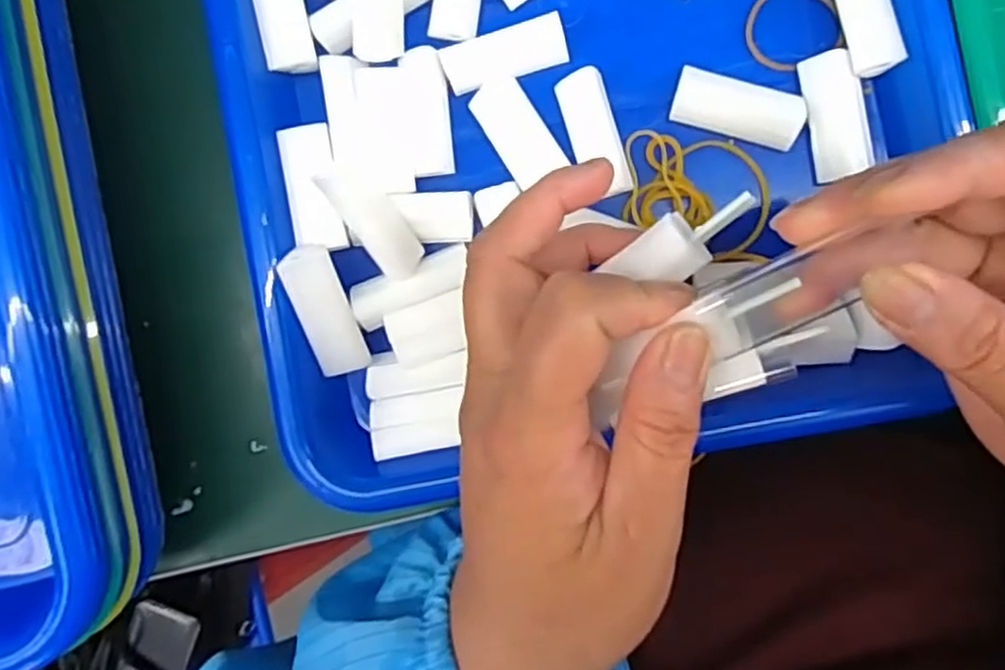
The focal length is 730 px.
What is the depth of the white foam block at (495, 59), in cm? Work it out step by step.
Endpoints: (443, 72), (565, 34)
Physical size ~ 4.7 cm
Size in the image = sqrt((565 - 443)**2 + (72 - 34)**2) = 128 px
Distance from the camera = focal length * physical size / size in the image = 730 * 4.7 / 128 = 26.8 cm
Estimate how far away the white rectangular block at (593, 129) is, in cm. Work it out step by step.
Endpoints: (574, 70), (612, 194)
Physical size ~ 4.7 cm
Size in the image = sqrt((612 - 574)**2 + (194 - 70)**2) = 130 px
Distance from the camera = focal length * physical size / size in the image = 730 * 4.7 / 130 = 26.4 cm
